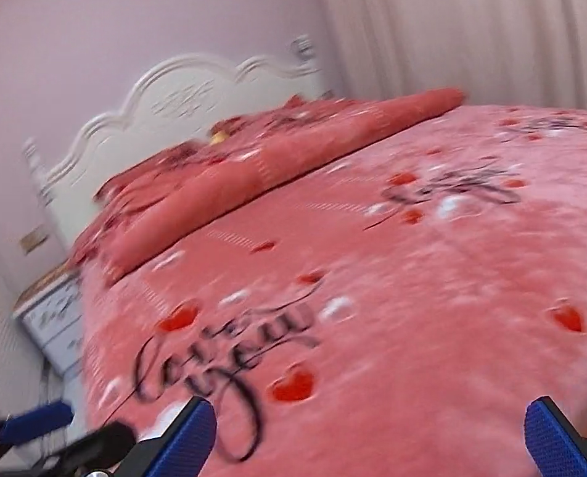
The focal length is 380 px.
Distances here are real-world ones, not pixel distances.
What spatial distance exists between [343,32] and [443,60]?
2.654 feet

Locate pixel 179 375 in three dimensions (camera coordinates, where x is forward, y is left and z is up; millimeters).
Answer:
(452, 152, -168)

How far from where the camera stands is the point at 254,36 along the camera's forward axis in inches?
87.81

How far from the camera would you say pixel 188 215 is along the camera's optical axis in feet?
3.384

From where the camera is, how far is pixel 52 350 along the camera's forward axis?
1571 mm

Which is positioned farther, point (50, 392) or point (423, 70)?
point (423, 70)

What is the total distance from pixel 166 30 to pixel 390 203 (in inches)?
76.96

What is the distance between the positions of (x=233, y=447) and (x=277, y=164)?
94.5cm

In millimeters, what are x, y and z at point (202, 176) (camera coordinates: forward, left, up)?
(1090, 269, 185)

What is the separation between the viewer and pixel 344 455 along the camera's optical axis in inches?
10.41

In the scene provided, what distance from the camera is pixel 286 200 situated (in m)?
1.015

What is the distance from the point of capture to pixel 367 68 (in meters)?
2.340

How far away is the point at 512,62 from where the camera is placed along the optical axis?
1.522 metres

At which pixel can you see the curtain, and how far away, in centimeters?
[582, 12], 105.0 centimeters

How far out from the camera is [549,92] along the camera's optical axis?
4.689 feet

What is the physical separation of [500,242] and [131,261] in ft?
2.851

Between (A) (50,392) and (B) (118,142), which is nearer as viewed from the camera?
(A) (50,392)

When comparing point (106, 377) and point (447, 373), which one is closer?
point (447, 373)
